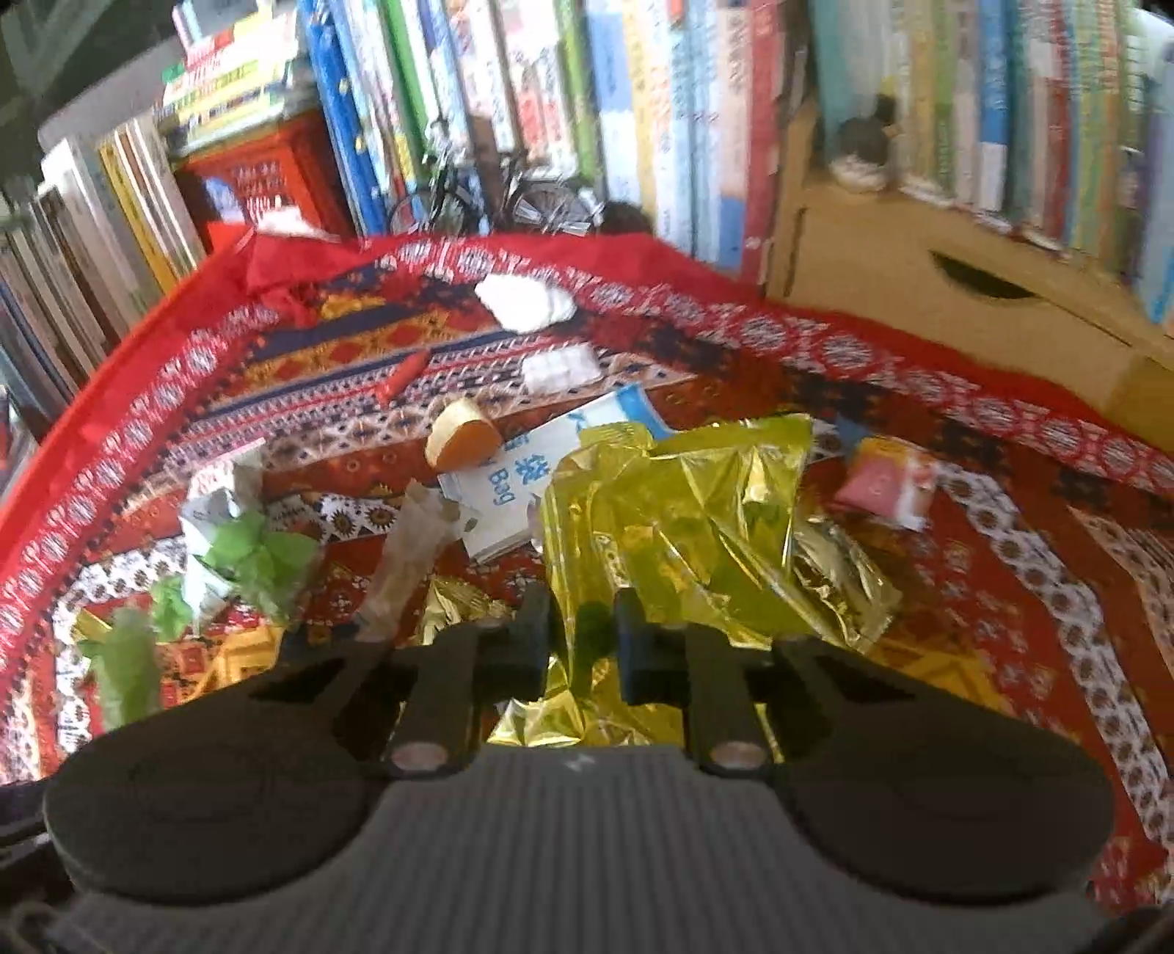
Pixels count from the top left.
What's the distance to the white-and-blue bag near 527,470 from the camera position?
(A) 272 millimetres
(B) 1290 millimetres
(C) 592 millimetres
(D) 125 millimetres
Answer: (A) 272 millimetres
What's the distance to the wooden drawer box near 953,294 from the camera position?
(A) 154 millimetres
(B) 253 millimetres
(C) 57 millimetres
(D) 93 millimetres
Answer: (B) 253 millimetres
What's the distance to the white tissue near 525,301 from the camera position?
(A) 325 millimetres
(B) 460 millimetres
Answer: (A) 325 millimetres
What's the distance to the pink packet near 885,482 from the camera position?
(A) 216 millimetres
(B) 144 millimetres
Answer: (A) 216 millimetres
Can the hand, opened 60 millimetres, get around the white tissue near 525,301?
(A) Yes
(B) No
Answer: (A) Yes
